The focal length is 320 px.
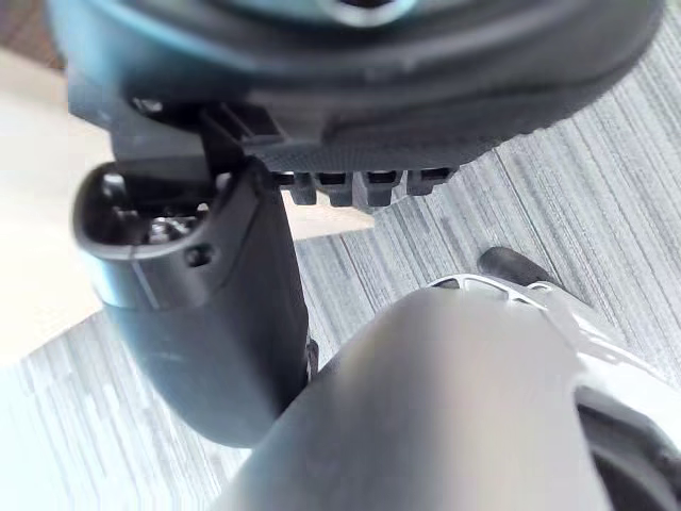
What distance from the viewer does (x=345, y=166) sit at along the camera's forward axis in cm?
7.4

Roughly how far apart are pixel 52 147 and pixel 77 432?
114.9 centimetres

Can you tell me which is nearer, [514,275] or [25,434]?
[514,275]

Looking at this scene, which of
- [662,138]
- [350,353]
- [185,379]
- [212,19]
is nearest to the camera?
[212,19]

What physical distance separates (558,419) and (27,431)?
154.4 centimetres

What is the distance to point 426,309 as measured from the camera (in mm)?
100

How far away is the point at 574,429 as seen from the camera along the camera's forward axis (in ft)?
0.221

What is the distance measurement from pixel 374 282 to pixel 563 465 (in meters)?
0.577

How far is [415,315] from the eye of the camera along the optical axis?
0.097m

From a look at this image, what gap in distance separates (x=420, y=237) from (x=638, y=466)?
1.730ft

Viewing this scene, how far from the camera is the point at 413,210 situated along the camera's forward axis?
0.609 m

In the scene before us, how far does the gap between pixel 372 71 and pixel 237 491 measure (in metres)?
0.083

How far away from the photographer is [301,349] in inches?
2.95

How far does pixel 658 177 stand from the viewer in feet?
1.618

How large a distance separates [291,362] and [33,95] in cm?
18.3

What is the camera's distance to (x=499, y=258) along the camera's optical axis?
0.565m

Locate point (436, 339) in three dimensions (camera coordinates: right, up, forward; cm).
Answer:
(2.4, -2.2, 8.6)

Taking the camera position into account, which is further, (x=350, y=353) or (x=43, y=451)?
(x=43, y=451)

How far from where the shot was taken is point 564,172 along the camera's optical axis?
20.95 inches

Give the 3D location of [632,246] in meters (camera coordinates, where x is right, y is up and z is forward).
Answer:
(0.453, 0.019, 0.507)

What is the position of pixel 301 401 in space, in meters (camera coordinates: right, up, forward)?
(-0.011, -0.035, 0.079)

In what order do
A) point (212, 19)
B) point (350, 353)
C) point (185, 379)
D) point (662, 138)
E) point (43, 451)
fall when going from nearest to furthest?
point (212, 19) → point (185, 379) → point (350, 353) → point (662, 138) → point (43, 451)

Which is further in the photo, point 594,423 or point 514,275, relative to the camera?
point 514,275
